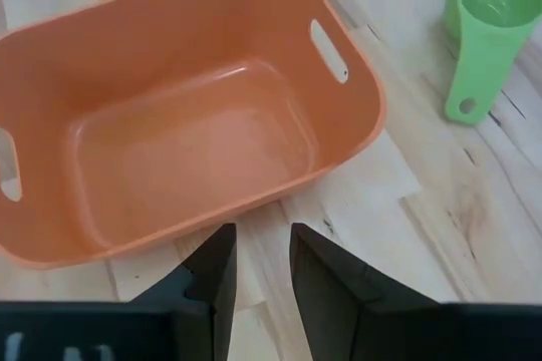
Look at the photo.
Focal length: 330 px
Operator: How far does the TCP still need to travel forward to reach the level of the green cup? Roughly is fine. Reply in plain English.
Robot: That'd be 17 cm.
Operator: Which way to the green cup from the tool tip, left or right? Reply in plain English.
Robot: Easy: right.
Operator: vertical distance from gripper axis to the green cup (gripper frame)? Roughly is fine. Reply in plain English.
Robot: Offset is 8 cm up.
